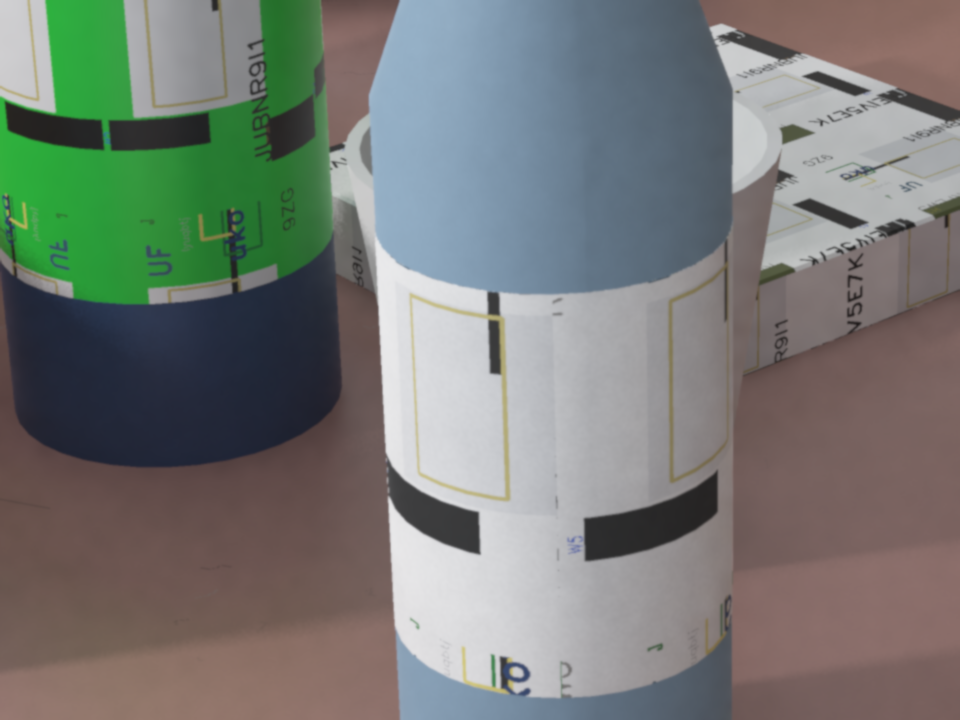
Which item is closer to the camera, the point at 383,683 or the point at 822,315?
the point at 383,683

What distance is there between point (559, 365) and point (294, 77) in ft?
0.64

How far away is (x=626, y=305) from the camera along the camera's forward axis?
517mm

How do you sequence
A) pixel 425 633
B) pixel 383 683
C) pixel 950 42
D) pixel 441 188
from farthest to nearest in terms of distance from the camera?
pixel 950 42 > pixel 383 683 > pixel 425 633 > pixel 441 188

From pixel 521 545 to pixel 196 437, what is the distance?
19.2 centimetres

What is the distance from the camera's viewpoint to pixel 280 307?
711mm

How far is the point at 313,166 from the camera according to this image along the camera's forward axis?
2.330 feet

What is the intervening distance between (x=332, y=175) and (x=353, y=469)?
0.12m

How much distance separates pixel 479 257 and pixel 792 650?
0.15m

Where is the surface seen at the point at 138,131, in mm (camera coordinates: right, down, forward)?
(-72, -48, 681)

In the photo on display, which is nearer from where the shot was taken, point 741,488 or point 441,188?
point 441,188

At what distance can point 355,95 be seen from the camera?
36.27 inches

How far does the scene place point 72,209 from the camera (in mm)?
692

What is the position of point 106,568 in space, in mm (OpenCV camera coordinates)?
(-78, 44, 675)

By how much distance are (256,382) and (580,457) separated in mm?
198

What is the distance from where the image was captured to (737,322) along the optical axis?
64.6 cm

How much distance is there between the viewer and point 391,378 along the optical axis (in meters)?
0.54

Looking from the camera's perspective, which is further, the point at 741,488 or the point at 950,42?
the point at 950,42

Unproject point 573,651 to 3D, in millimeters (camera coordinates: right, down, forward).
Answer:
(16, 49, 543)

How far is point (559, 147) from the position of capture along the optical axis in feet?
1.65

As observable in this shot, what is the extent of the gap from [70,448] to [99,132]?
0.260 feet

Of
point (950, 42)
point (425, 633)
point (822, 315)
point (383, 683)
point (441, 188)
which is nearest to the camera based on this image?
point (441, 188)

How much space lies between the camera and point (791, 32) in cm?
95.7
